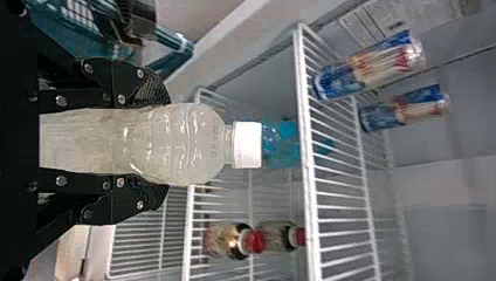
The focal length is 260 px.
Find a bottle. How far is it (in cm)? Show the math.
Location: (171, 143)
Edges: (151, 108), (151, 180)
Size in pixels = 180 - 108 = 72 px
Real size ≈ 4.3 cm
Distance = focal length · real size / size in pixels = 260 · 4.3 / 72 = 15.5 cm
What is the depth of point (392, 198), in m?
0.547
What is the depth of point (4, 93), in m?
0.079
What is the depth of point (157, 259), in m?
0.925
